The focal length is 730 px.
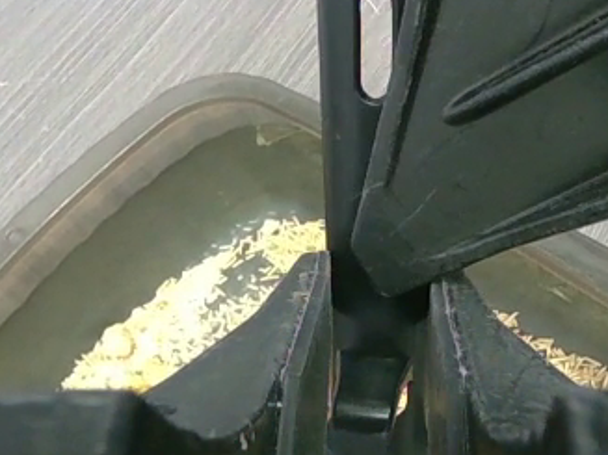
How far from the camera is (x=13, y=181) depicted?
44.3cm

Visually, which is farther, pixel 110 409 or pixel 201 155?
pixel 201 155

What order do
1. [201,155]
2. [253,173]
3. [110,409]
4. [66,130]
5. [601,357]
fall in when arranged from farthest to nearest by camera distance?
[66,130] > [253,173] > [201,155] > [601,357] > [110,409]

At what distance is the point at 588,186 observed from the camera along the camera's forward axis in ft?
0.34

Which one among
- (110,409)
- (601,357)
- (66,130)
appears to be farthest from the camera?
(66,130)

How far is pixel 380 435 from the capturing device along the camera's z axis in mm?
141

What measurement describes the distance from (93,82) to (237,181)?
0.508 ft

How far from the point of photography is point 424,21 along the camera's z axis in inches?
4.09

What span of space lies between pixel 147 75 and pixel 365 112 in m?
0.36

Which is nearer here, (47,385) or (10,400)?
(10,400)

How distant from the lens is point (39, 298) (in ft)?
1.04

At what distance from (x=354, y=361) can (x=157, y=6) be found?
407 mm

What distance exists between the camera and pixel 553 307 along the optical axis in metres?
0.31

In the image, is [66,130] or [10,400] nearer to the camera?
[10,400]

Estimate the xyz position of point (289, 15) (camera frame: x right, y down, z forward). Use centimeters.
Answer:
(-0.9, -13.5, 45.8)

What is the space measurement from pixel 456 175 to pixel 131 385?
0.27m

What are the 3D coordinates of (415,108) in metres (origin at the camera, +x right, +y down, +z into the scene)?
(0.018, -0.019, 0.112)

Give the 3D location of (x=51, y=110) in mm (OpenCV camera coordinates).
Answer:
(-156, -73, 466)

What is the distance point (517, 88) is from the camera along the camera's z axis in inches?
3.97

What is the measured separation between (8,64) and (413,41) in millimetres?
453

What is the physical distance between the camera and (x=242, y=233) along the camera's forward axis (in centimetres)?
38.1

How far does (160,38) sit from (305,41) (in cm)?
9.9

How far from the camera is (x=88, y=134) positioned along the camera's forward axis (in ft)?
1.47
